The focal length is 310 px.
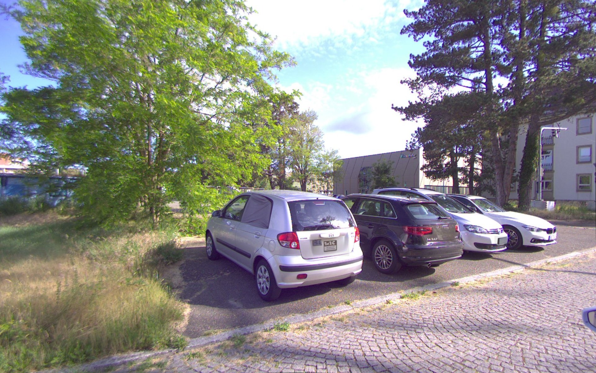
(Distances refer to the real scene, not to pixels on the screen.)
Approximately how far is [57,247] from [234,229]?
4325mm

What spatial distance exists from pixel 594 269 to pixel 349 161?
7119 cm

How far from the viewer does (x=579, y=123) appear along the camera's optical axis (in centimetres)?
4377

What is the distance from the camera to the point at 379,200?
6.27 m

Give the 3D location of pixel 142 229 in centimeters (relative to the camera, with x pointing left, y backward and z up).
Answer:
(388, -752, -97)

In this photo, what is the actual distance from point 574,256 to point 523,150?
16.1 m

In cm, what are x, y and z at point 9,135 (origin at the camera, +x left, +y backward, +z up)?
(779, -819, 136)

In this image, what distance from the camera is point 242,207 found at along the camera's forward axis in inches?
200

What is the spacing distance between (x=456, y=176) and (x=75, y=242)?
44383 millimetres

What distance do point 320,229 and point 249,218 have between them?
1.21m

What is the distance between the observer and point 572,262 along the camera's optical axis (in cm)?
704

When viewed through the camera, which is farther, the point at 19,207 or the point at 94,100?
the point at 19,207

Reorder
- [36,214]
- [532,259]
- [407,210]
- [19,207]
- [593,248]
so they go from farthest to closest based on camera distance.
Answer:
[19,207]
[36,214]
[593,248]
[532,259]
[407,210]

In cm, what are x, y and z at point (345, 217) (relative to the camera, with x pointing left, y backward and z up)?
(-71, -486, -44)

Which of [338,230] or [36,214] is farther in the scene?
[36,214]

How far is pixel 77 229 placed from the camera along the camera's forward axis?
794 cm

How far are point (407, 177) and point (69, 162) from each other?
6162cm

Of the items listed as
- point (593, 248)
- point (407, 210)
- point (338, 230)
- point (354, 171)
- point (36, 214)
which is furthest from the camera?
point (354, 171)

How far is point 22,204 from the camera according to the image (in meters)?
11.7

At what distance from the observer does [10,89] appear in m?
8.24

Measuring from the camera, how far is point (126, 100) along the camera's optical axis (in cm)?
701

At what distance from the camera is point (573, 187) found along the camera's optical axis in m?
39.5

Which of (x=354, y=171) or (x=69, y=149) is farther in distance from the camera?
(x=354, y=171)
